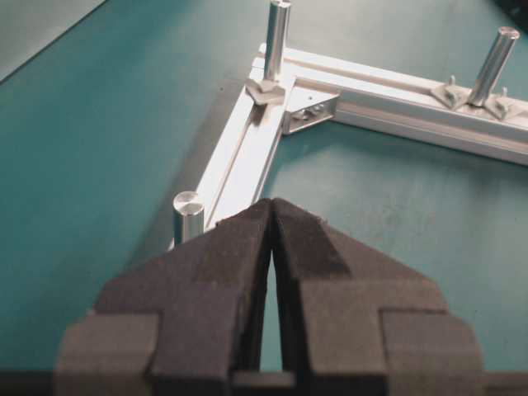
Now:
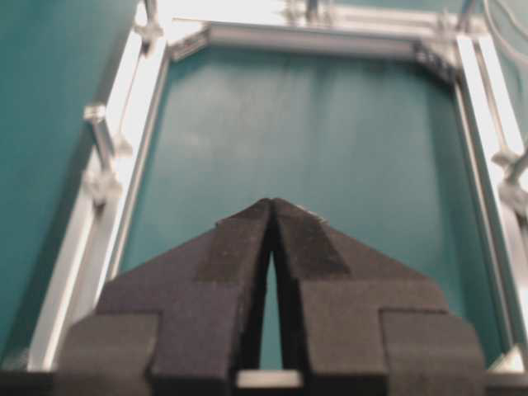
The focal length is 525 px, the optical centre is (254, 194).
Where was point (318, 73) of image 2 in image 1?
[479, 175]
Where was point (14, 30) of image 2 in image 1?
[96, 71]
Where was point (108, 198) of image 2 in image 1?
hidden
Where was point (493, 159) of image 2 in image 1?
out of view
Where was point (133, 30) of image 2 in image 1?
[243, 90]
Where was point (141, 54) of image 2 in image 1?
[251, 121]
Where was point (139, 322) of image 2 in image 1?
on the gripper
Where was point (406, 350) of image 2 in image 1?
on the gripper
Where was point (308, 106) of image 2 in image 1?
[468, 221]
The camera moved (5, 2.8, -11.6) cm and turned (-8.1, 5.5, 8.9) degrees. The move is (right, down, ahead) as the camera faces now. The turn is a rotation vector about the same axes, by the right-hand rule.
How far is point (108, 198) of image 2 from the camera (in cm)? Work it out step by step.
Same point in image 1: hidden, so can't triangulate
Depth by eye ≈ 33.5 cm
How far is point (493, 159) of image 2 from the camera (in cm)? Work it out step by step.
Same point in image 1: out of view, so can't triangulate
Depth by eye ≈ 36.4 cm
